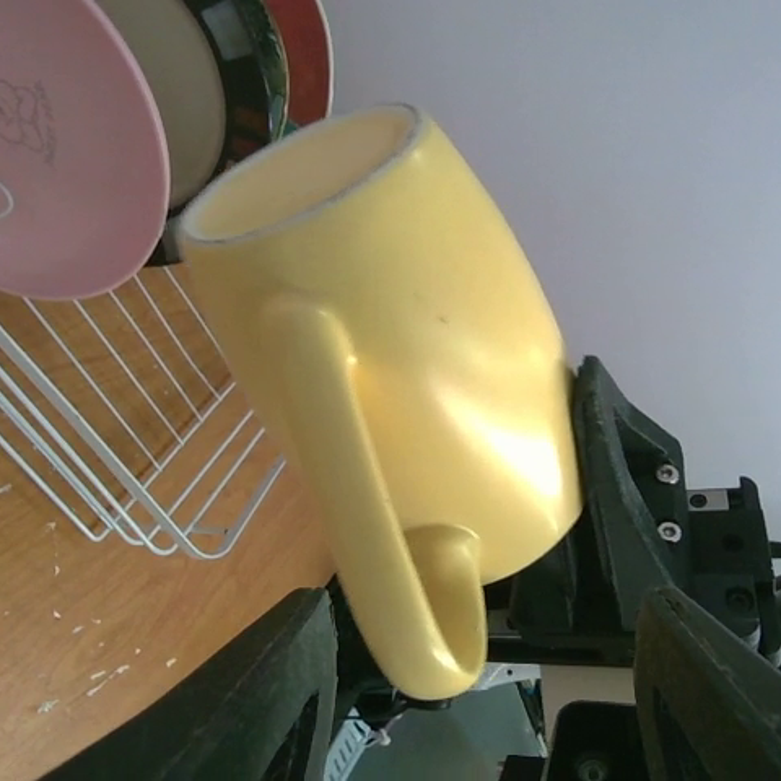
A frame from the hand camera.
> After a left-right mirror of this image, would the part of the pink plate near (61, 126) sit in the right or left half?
Right.
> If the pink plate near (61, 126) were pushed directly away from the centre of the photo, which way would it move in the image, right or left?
Left.
